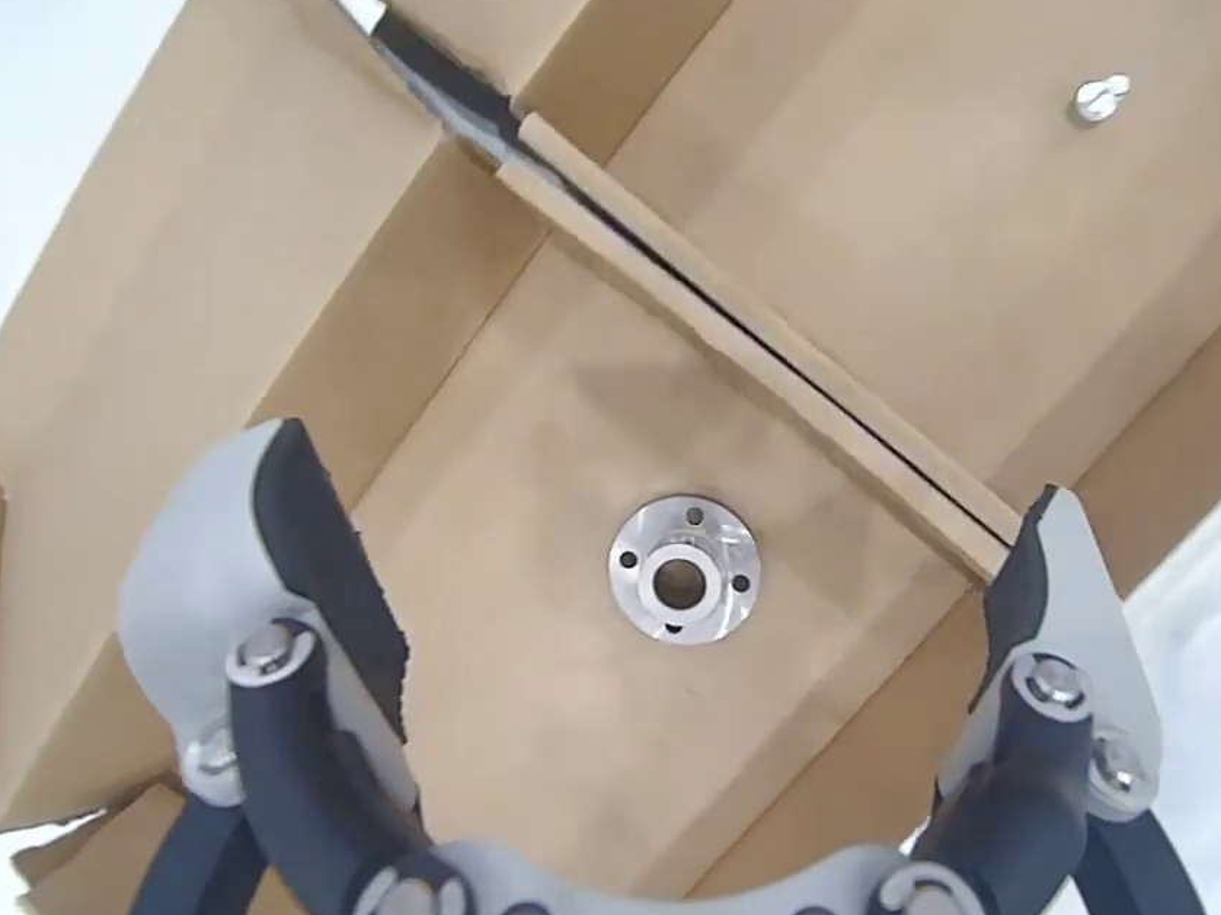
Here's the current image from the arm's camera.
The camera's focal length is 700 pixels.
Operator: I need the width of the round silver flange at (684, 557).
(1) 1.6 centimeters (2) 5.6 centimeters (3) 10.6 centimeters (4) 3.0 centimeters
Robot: 2
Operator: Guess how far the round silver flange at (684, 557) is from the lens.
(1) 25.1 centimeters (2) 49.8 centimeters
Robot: 1
